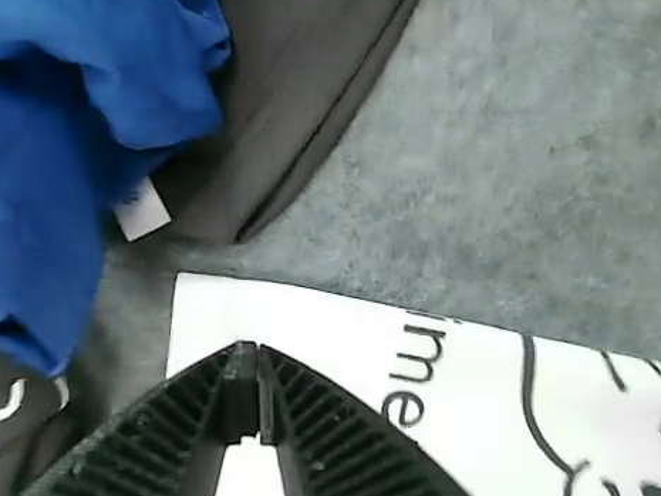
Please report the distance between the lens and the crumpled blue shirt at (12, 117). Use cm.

13 centimetres

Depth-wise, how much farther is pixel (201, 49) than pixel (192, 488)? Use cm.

7 centimetres

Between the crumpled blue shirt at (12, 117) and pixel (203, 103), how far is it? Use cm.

5 centimetres

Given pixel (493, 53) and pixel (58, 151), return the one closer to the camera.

Pixel (58, 151)

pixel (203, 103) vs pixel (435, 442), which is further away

Pixel (435, 442)

